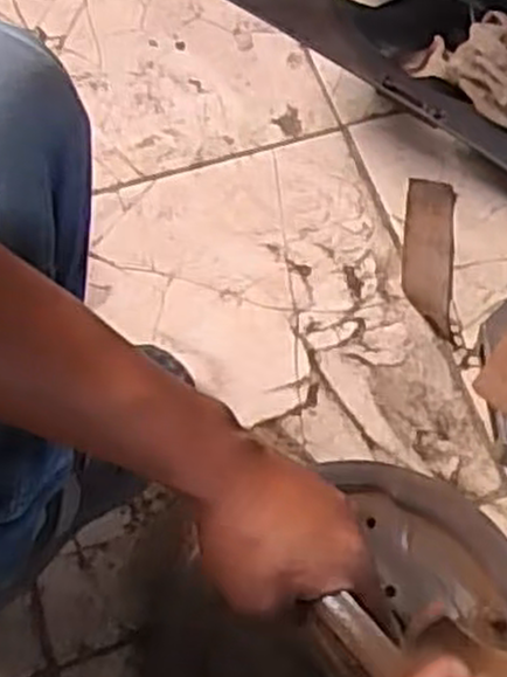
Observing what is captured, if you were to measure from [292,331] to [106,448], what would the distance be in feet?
1.371

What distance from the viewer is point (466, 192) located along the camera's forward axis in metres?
0.898

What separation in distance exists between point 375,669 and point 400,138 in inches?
23.35

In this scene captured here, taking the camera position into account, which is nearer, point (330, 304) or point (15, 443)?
point (15, 443)

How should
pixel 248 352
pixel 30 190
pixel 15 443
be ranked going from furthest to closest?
1. pixel 248 352
2. pixel 15 443
3. pixel 30 190

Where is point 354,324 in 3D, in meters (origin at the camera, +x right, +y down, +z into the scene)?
(0.093, -0.013, 0.844)

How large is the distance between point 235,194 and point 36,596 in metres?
0.391

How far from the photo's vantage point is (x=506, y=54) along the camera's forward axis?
831 millimetres

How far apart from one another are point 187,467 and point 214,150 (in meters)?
0.511

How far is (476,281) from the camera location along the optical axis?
86.4cm

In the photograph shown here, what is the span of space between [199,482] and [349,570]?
8.7 cm

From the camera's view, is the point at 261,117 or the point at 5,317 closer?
the point at 5,317

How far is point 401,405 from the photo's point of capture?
823 millimetres

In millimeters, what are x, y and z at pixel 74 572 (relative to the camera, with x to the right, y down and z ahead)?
(-139, 181, 752)

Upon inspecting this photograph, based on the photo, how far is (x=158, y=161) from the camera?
879mm

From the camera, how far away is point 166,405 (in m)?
0.440

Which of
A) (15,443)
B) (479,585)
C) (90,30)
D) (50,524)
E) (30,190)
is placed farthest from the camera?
(90,30)

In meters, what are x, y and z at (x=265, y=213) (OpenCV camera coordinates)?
(0.012, -0.120, 0.873)

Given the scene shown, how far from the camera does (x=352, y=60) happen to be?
813 mm

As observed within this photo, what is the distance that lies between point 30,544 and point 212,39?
0.530m

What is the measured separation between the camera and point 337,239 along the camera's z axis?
34.30 inches

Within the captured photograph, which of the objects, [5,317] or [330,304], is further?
[330,304]

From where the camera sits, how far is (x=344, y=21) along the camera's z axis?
2.757 feet
